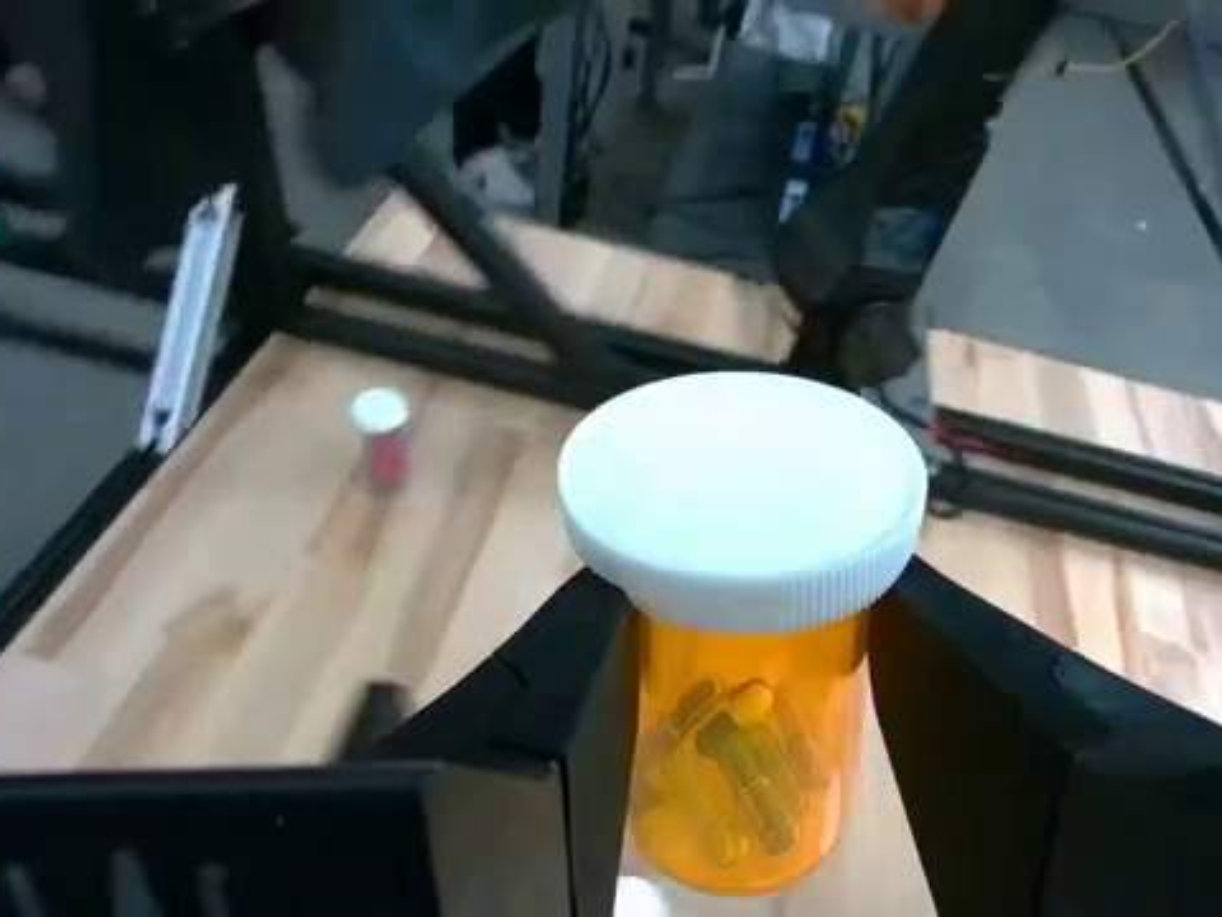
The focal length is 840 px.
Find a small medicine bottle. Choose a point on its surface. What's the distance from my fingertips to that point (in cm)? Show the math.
Where the fingertips would meet: pixel (771, 594), depth ≈ 10.9 cm
Small medicine bottle: pixel (739, 480), depth ≈ 9.5 cm
Ahead = object depth − fingertip depth = 9.5 − 10.9 = -1.4 cm
Right of the fingertips ≈ -0.5 cm
Down from the fingertips ≈ -1.5 cm
Straight-line distance = √(ahead² + right² + down²) = √((-1.4)² + (-0.5)² + (-1.5)²) = 2.1 cm
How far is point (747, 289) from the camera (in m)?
0.656
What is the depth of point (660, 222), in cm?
194.4
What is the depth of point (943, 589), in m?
0.092
